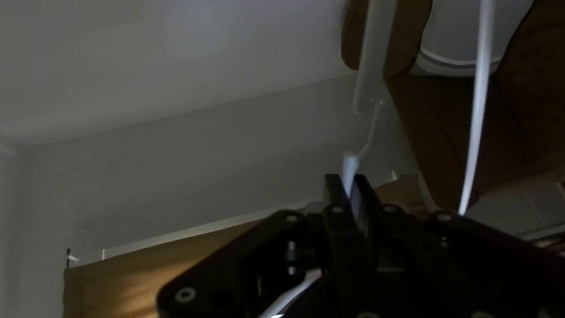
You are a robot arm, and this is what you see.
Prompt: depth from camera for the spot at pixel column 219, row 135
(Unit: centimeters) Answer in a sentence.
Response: The z-distance from the camera to the spot at pixel column 219, row 135 is 168.0 cm.

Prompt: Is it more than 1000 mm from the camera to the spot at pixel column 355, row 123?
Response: yes

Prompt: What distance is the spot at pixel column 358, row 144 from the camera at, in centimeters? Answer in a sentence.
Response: The depth of the spot at pixel column 358, row 144 is 161.0 cm.

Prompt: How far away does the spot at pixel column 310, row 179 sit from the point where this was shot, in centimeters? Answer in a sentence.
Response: The spot at pixel column 310, row 179 is at a depth of 155.9 cm.

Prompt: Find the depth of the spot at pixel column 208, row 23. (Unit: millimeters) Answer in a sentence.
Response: The range from the camera to the spot at pixel column 208, row 23 is 1351 mm.

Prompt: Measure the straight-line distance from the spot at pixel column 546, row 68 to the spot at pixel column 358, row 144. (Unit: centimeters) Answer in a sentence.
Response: The actual distance between the spot at pixel column 546, row 68 and the spot at pixel column 358, row 144 is close to 79.6 cm.

